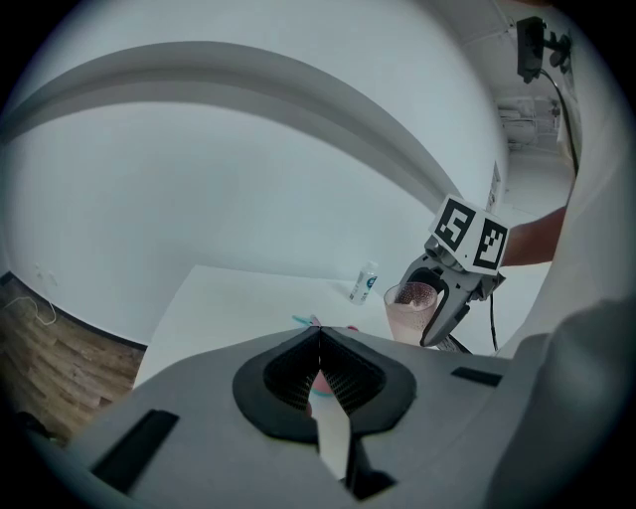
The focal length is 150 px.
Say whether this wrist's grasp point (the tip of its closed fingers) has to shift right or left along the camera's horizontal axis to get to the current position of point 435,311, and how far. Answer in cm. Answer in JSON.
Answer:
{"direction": "right", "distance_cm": 15.1}

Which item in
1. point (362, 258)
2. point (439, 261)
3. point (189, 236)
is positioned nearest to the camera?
point (439, 261)

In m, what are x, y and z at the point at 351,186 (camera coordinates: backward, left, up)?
(-0.611, -0.141, 0.297)

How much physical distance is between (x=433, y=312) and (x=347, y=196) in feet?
1.850

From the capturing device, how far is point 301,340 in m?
0.087

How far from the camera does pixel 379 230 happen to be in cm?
75.3

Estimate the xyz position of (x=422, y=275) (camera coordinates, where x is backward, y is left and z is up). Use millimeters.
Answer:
(-219, -173, -36)

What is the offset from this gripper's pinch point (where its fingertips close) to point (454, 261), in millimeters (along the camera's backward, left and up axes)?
(-46, -168, 44)

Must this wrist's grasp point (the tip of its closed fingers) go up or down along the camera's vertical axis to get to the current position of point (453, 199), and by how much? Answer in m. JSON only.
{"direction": "up", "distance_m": 0.124}

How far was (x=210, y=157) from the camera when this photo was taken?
1.288 feet

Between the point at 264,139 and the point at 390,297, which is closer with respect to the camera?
the point at 390,297

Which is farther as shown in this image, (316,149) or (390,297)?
(316,149)

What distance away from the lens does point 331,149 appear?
0.524m

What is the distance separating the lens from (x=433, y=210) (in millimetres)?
867

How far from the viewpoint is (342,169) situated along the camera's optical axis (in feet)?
1.872

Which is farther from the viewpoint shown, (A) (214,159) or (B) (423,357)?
(A) (214,159)

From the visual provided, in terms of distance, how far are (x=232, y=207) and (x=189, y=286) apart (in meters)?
0.303

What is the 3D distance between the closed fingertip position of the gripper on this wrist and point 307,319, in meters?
0.322

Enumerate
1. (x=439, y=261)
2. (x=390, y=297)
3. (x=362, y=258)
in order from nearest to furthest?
(x=439, y=261), (x=390, y=297), (x=362, y=258)

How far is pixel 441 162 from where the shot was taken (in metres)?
0.542

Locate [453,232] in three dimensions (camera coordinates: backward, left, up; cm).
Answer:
(-14.5, -16.4, 2.7)

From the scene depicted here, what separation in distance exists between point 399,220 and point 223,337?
3.032ft

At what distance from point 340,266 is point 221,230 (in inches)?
21.97

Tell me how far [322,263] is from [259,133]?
0.591 meters

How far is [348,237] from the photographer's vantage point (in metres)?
0.702

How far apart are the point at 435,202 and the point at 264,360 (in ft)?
3.990

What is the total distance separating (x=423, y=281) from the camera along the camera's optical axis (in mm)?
220
